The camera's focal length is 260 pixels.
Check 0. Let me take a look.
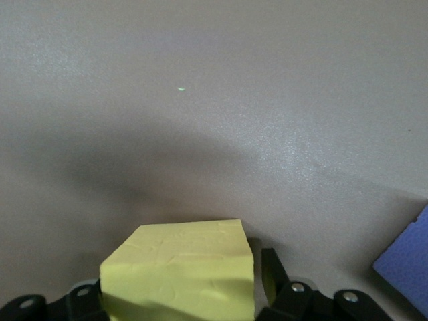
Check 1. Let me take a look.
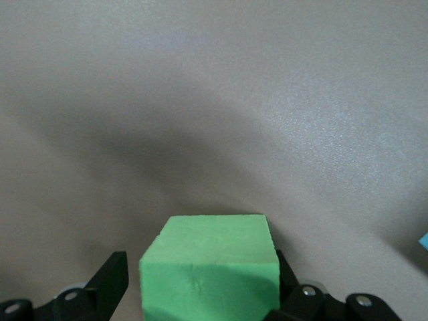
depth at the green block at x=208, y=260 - 0.104 meters.
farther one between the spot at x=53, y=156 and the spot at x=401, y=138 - The spot at x=53, y=156.
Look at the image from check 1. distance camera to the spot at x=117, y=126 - 0.158 meters.
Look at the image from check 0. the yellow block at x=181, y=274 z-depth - 0.099 meters.
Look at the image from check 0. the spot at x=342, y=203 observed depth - 0.160 meters.
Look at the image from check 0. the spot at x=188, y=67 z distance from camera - 0.157 meters.
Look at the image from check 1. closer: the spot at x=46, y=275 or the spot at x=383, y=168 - The spot at x=383, y=168.
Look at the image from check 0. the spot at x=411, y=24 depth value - 0.157 meters.
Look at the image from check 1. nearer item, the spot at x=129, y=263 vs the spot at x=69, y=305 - The spot at x=69, y=305.
